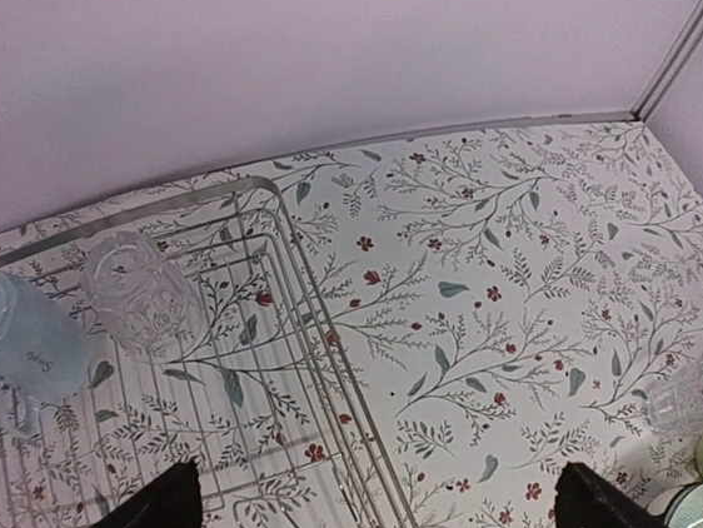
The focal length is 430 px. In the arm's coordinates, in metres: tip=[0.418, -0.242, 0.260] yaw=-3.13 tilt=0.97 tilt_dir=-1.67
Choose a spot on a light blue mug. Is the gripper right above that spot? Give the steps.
Light blue mug: at (25, 344)
Going straight down, the gripper lands at: (330, 495)
Gap right in the picture ≈ -0.220 m
Gap up in the picture ≈ 0.068 m
Picture right, in the arm's axes = (cos(yaw), sin(yaw)) = (cos(-3.13), sin(-3.13)) = (-1.000, -0.012)
Picture up, in the arm's axes = (-sin(yaw), cos(yaw)) = (0.012, -1.000)
Move = gap right × picture right + gap up × picture up = -0.220 × (-1.000, -0.012) + 0.068 × (0.012, -1.000) = (0.221, -0.065) m
Goal = tip + move = (0.418, -0.242) + (0.221, -0.065) = (0.639, -0.307) m
Length of the move = √(0.221² + (-0.065)²) = 0.230 m
Lined up (within 0.02 m)? 0.230 ≥ 0.02, so no
